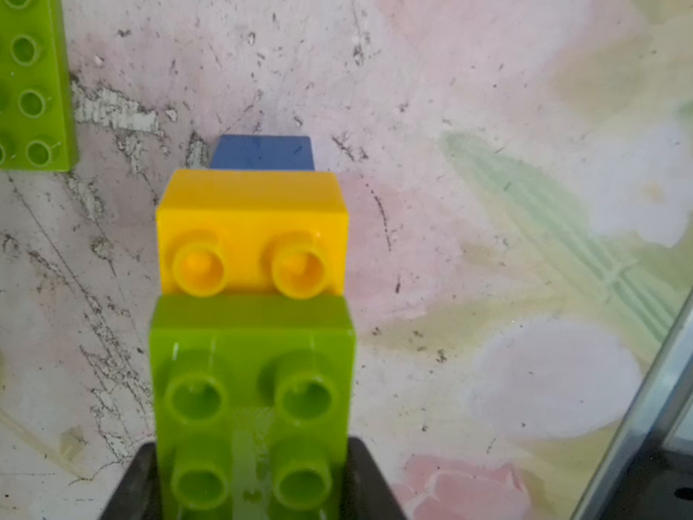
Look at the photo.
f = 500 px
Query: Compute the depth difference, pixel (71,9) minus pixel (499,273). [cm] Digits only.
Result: -6.3
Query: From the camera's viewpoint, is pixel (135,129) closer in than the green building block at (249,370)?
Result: No
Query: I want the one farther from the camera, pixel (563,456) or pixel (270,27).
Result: pixel (563,456)
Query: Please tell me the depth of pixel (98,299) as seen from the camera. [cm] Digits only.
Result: 19.3
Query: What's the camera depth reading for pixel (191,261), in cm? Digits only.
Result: 7.8
